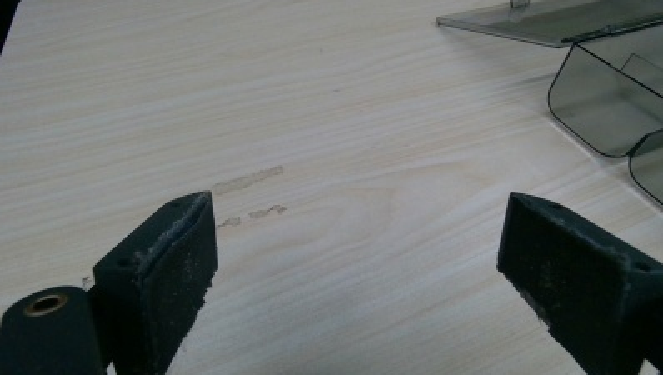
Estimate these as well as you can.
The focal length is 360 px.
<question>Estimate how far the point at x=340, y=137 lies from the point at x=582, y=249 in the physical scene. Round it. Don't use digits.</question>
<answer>sixteen centimetres</answer>
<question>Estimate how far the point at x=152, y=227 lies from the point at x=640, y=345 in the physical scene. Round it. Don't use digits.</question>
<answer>ten centimetres</answer>
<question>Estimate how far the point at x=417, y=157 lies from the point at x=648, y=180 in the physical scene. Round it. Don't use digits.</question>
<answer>thirteen centimetres</answer>
